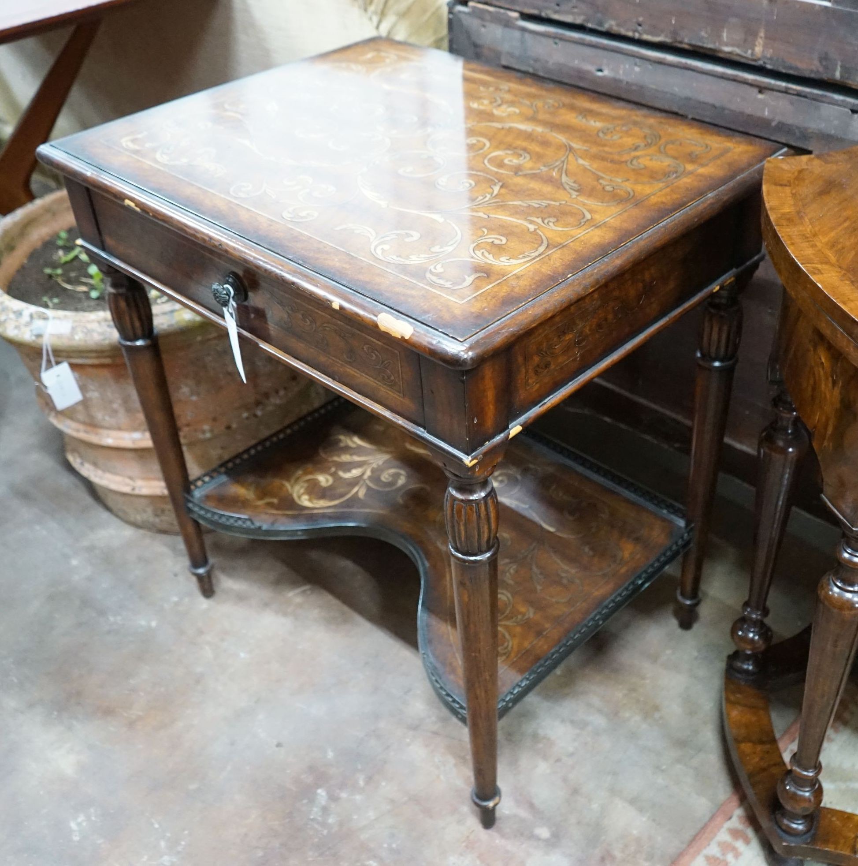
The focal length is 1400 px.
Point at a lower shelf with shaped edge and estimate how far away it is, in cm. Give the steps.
Location: (403, 505)
Edge pixels: (198, 478), (648, 582)
Size in the image = √((648 - 198)² + (582 - 478)²) = 462 px
True size ≈ 55.6 cm
Distance from the camera = focal length × true size / size in the image = 1400 × 55.6 / 462 = 168.5 cm
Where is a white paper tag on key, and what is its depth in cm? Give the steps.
Location: (234, 337)
Edge pixels: (229, 299), (245, 384)
Size in the image = √((245 - 229)² + (384 - 299)²) = 86 px
True size ≈ 8.4 cm
Distance from the camera = focal length × true size / size in the image = 1400 × 8.4 / 86 = 136.7 cm
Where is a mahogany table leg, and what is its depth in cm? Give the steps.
Location: (478, 623)
Edge pixels: (470, 480), (488, 825)
Size in the image = √((488 - 470)² + (825 - 480)²) = 345 px
True size ≈ 32.4 cm
Distance from the camera = focal length × true size / size in the image = 1400 × 32.4 / 345 = 131.5 cm
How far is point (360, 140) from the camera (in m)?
1.45
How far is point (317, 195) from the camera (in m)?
1.35
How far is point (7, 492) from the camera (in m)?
2.08
